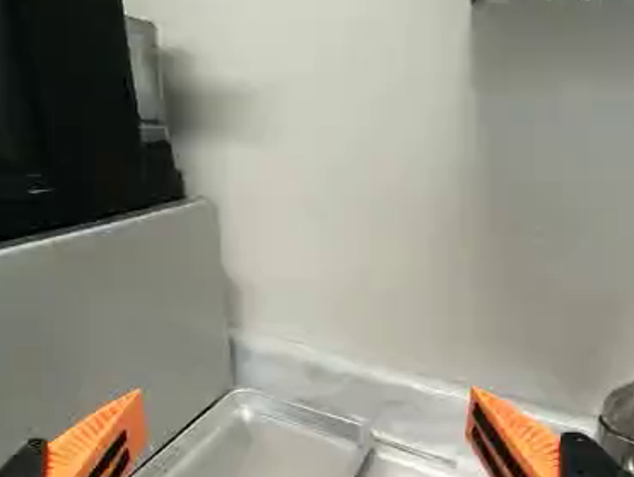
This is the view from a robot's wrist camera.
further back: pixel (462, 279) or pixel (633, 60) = pixel (462, 279)
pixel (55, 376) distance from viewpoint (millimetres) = 354
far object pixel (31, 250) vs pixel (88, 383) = pixel (88, 383)
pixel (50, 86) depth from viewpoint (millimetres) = 375
